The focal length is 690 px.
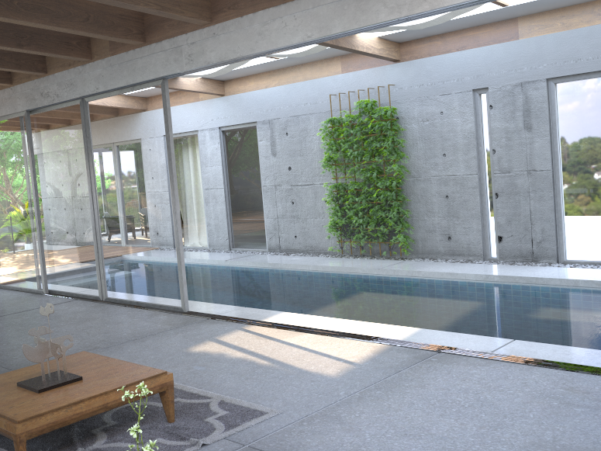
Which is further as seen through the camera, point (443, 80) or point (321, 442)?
point (443, 80)

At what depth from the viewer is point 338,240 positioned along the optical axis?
11668 millimetres

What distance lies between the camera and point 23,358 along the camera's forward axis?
21.8 ft

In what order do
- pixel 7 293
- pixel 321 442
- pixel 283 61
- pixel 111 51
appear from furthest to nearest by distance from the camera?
pixel 283 61, pixel 7 293, pixel 111 51, pixel 321 442

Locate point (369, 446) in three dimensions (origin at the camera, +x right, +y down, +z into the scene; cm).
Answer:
(39, 125, 393)

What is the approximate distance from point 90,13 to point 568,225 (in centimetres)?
651

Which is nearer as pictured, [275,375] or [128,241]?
[275,375]

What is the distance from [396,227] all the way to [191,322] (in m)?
4.23

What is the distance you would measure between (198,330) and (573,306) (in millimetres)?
3888

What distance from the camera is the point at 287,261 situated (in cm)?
1169

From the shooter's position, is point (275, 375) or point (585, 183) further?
point (585, 183)

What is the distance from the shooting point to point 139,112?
8.33m

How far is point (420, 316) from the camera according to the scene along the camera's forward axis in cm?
723

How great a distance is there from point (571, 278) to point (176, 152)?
30.0 ft

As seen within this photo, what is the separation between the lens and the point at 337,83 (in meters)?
11.5

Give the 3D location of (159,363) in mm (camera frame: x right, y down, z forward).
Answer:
(-1227, 1199, 6038)

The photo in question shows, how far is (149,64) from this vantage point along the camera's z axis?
25.7 ft

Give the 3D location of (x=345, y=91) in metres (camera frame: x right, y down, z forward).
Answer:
(0.75, -2.22, 11.36)

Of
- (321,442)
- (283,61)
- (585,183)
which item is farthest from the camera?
(283,61)

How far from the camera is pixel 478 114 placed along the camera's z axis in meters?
9.79

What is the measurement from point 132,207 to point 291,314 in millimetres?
2588

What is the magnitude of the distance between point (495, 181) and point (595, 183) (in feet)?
4.45

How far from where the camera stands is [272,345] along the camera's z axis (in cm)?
631
